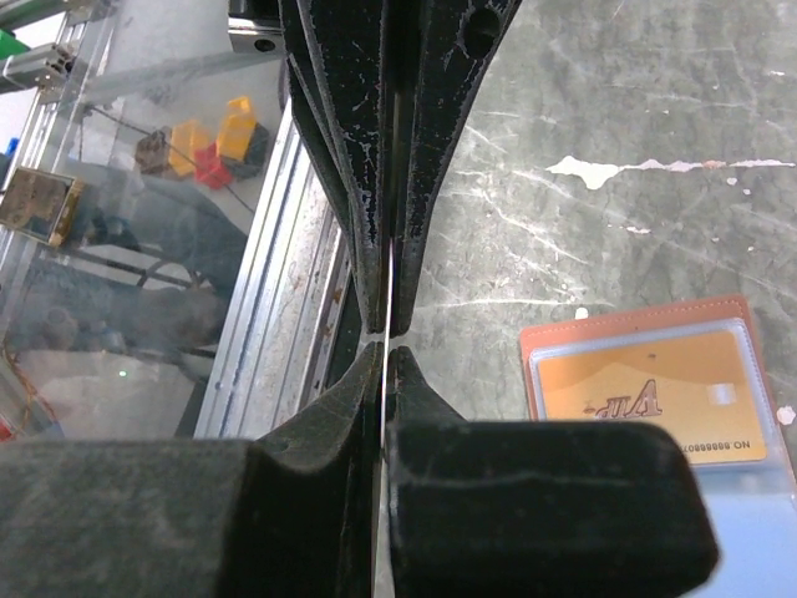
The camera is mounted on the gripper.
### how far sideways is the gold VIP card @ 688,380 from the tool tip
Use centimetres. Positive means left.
-12.6

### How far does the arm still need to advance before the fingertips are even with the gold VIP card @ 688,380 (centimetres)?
2.5

